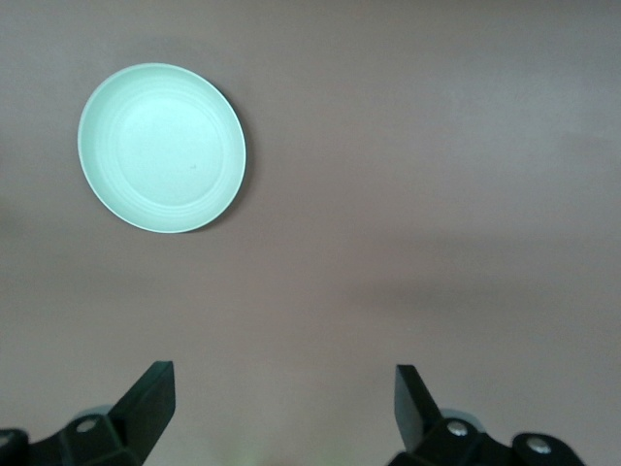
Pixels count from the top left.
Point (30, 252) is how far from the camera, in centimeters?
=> ~56.0cm
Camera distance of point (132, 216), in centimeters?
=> ~53.6cm
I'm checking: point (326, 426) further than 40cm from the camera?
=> yes
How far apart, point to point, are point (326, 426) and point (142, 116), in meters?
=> ~0.571m
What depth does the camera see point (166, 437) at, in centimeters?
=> ~63.8cm
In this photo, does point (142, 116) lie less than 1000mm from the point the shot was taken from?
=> yes
